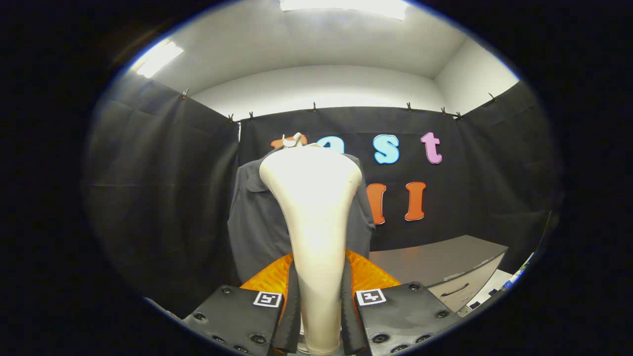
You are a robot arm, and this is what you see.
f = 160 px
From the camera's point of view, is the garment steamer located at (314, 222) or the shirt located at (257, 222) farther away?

Of the shirt located at (257, 222) and the garment steamer located at (314, 222), the more remote from the camera is the shirt.

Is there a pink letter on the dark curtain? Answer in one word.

Yes

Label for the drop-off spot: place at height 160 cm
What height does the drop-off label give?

160 cm

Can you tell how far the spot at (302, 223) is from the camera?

Along the camera's viewing axis, the spot at (302, 223) is 11.6 centimetres out.

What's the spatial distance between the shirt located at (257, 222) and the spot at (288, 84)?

The shirt located at (257, 222) and the spot at (288, 84) sit about 220.8 centimetres from each other.

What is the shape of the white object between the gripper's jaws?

It is wide and rounded at the top and tapers to a narrower lower part.

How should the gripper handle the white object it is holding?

Hold it firmly by its narrow lower part so it doesn't slip or twist.

